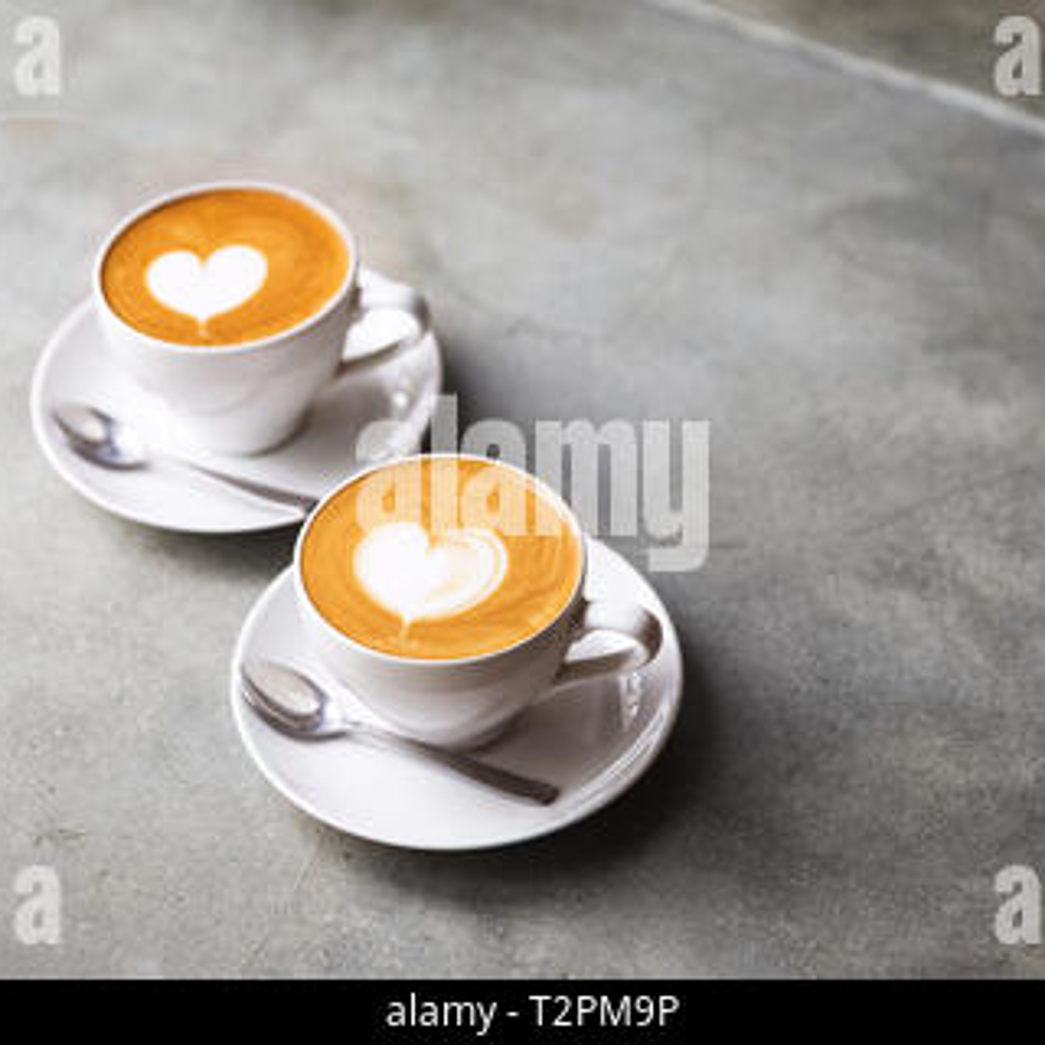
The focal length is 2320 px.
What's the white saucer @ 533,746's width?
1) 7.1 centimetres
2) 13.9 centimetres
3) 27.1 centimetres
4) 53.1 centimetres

2

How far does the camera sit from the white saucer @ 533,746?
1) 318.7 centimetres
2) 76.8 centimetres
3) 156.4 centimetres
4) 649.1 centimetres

2

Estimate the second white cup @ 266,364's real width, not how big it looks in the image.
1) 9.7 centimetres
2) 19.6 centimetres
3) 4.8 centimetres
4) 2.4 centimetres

1

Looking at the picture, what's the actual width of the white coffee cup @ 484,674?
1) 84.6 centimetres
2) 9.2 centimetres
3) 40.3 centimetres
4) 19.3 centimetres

2

